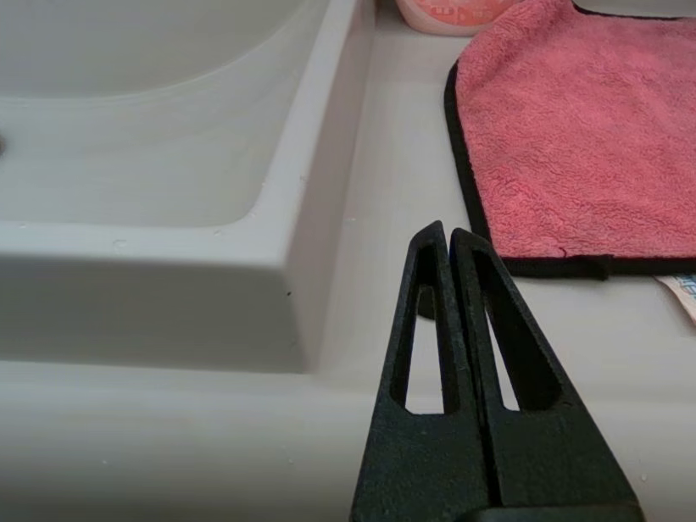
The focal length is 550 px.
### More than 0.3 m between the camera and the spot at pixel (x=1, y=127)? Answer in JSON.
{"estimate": true}

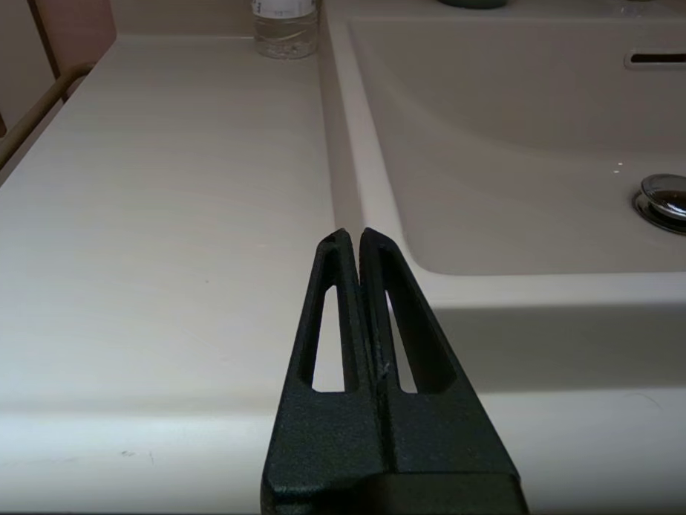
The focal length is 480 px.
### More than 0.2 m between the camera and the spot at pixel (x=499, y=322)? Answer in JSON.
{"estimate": false}

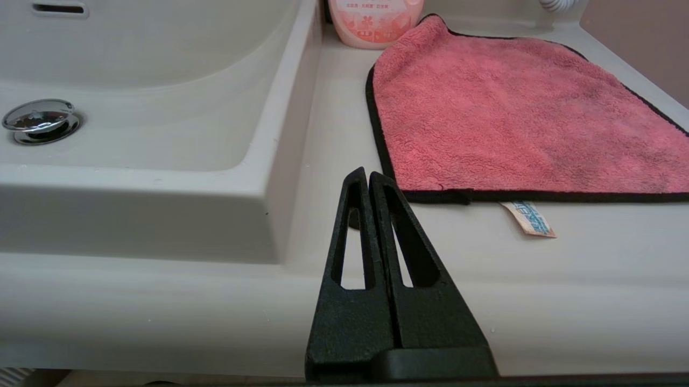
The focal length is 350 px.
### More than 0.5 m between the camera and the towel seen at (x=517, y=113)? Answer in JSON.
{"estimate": false}

